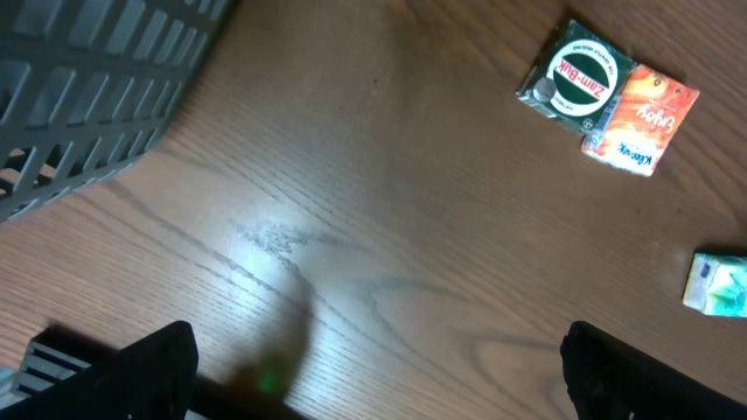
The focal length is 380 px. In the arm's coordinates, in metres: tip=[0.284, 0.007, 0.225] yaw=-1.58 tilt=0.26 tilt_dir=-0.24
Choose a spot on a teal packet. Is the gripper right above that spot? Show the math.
Teal packet: at (714, 296)
Spot straight below the gripper: (358, 194)
Error right in the image ≈ 0.316 m
Error up in the image ≈ -0.085 m
Image right, in the arm's axes = (cos(yaw), sin(yaw)) = (cos(-1.58), sin(-1.58)) = (-0.009, -1.000)
Image up, in the arm's axes = (-sin(yaw), cos(yaw)) = (1.000, -0.009)
Move = error right × image right + error up × image up = 0.316 × (-0.009, -1.000) + (-0.085) × (1.000, -0.009) = (-0.088, -0.315) m
Goal = tip + move = (0.284, 0.007) + (-0.088, -0.315) = (0.196, -0.308) m
Length of the move = √((-0.088)² + (-0.315)²) = 0.327 m
Lined up (within 0.02 m)? 0.327 ≥ 0.02, so no
